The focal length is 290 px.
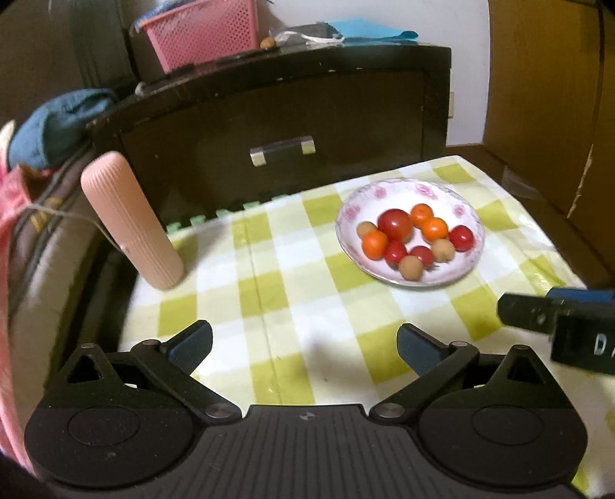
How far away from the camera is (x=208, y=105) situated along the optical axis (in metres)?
0.33

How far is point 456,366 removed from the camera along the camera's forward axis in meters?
0.08

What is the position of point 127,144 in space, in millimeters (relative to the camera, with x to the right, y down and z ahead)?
(-261, -167, 337)

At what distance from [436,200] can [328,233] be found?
0.16 meters

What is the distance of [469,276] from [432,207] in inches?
4.51

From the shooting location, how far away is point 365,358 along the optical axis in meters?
0.27

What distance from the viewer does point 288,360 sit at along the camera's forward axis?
0.28m

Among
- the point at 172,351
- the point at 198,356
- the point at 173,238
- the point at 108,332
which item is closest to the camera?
the point at 172,351

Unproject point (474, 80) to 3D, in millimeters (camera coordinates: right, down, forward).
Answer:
(560, -594, 695)

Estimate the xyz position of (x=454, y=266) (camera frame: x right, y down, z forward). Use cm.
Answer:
(17.0, 0.8, 29.9)

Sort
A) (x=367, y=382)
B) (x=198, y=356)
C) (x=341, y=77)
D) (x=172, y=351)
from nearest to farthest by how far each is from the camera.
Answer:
(x=172, y=351), (x=198, y=356), (x=367, y=382), (x=341, y=77)

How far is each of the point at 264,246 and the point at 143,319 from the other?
0.19 metres

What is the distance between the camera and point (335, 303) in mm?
314

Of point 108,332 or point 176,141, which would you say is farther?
point 176,141

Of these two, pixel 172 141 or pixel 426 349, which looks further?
pixel 172 141

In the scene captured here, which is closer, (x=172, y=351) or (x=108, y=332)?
(x=172, y=351)

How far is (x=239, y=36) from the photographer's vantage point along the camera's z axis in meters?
0.44

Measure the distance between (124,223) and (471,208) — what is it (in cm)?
41.5

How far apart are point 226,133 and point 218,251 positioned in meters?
0.17

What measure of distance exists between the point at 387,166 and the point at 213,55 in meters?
0.42

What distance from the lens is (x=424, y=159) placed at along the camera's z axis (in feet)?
1.45

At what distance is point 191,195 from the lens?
1.384ft

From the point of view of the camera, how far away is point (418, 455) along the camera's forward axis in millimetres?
44
